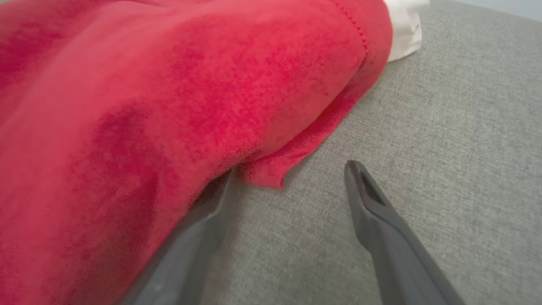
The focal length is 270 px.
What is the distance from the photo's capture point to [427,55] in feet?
0.458

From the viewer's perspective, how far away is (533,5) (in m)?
0.300

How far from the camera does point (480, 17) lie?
0.158m

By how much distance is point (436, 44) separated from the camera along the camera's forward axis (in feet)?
0.475

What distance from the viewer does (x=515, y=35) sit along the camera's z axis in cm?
14.4

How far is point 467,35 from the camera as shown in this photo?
147mm
